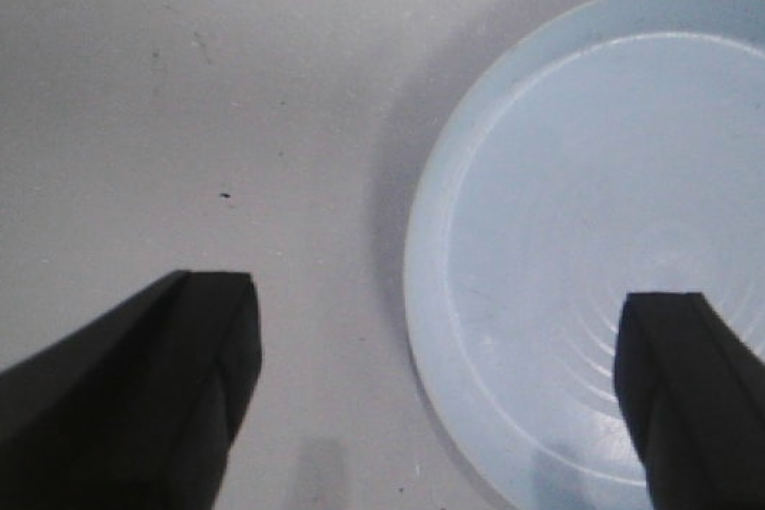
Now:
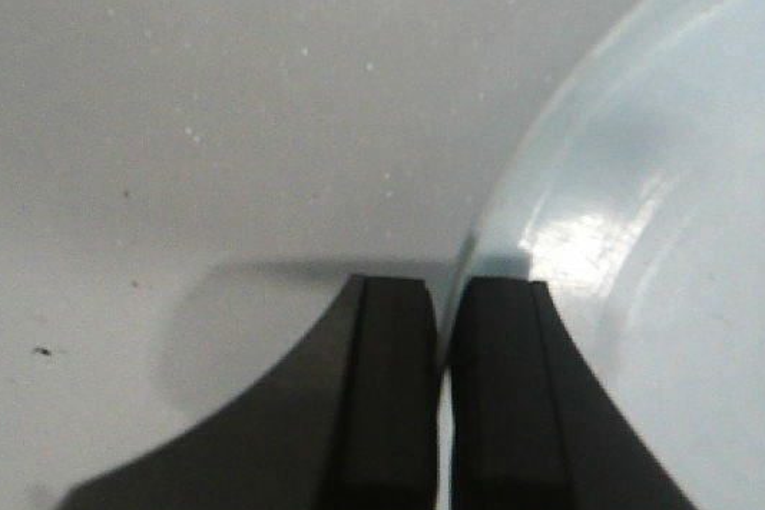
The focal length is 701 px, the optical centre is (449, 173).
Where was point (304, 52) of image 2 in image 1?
[379, 34]
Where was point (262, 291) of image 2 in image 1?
[354, 162]
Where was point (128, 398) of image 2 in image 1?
[277, 228]
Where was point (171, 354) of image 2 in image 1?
[303, 200]
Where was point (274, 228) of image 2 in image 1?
[361, 125]
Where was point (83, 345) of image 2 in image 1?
[256, 194]
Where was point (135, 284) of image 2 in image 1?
[288, 157]
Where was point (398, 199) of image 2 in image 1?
[425, 109]
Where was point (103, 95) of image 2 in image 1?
[283, 56]
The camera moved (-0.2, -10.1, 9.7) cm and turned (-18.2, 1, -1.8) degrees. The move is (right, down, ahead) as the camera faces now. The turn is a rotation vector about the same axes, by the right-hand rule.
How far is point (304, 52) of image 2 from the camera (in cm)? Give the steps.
Same point in image 1: (379, 34)
Lens distortion: small
Without the rotation = (379, 34) rotated by (18.2, -1, 1.8) degrees = (366, -226)
Shift in y = -226 - 52 = -278 px
Pixels from centre = -226 - 173 = -399 px
Depth = (focal length * move down - pixels from centre * move ahead) / shift = (701 * (-10.1) - (-399) * 9.7) / (-278) = (-7080.1 - (-3870.3)) / (-278) = -3209.8 / (-278) = 11.5 cm
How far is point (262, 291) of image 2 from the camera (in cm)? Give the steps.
Same point in image 1: (354, 162)
Lens distortion: small
Without the rotation = (354, 162) rotated by (18.2, -1, 1.8) degrees = (340, -74)
Shift in y = -74 - 291 = -365 px
Pixels from centre = -74 - 173 = -247 px
Depth = (focal length * move down - pixels from centre * move ahead) / shift = (701 * (-10.1) - (-247) * 9.7) / (-365) = (-7080.1 - (-2395.9)) / (-365) = -4684.2 / (-365) = 12.8 cm
